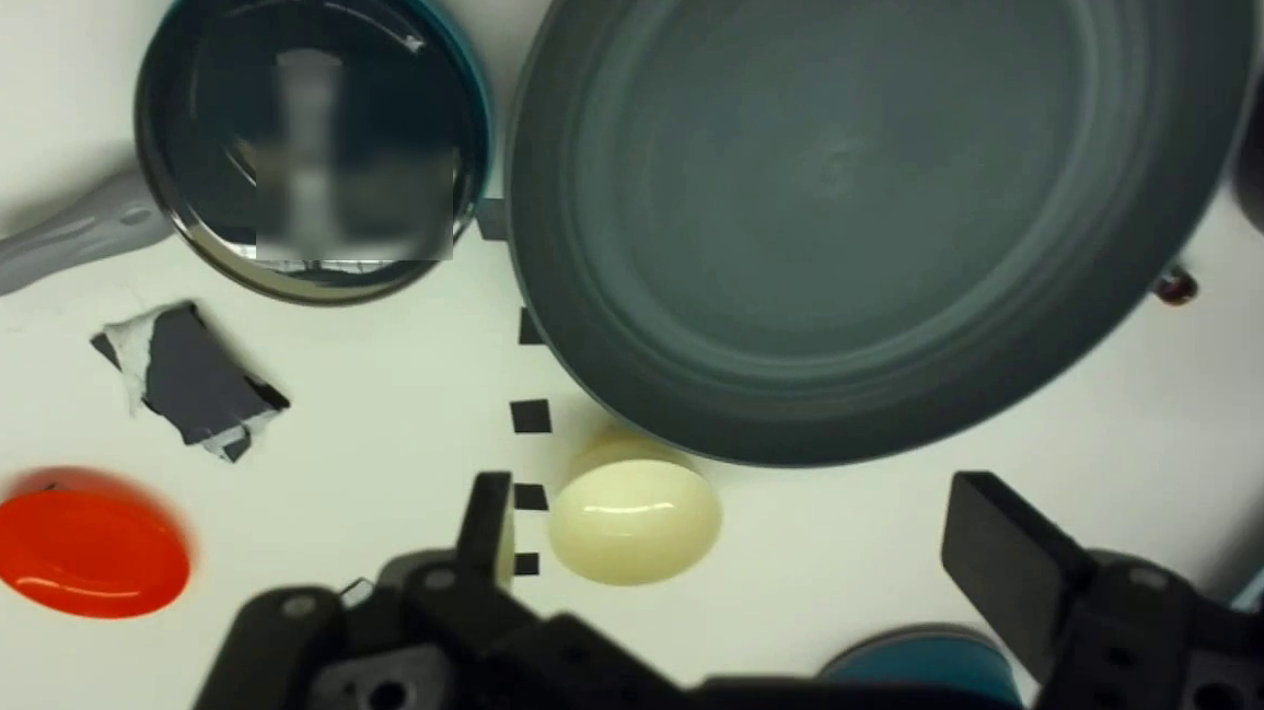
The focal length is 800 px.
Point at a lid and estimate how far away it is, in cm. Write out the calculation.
Pixel: (311, 113)
Opposite edges: (139, 152), (489, 152)
Size in pixels = 489 - 139 = 350 px
Real size: about 11.7 cm
Depth = focal length * real size / size in pixels = 800 * 11.7 / 350 = 26.7 cm
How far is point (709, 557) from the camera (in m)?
0.439
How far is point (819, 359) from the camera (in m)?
0.355
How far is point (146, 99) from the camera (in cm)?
26.1
